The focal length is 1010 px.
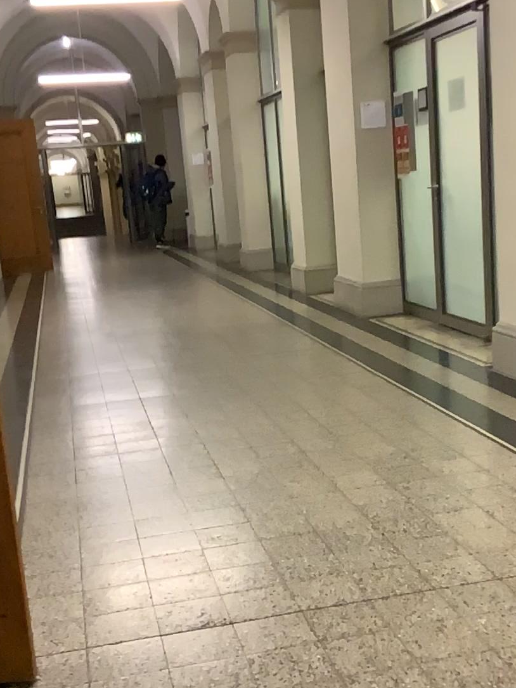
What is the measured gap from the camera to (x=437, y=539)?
130 inches

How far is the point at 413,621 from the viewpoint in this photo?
271 cm

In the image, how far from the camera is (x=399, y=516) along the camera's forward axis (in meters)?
3.56

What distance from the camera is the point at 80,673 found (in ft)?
8.41

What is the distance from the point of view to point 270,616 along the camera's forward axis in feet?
9.26

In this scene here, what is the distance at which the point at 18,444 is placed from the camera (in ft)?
15.5

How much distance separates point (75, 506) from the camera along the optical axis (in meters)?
3.87

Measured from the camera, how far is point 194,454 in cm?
448
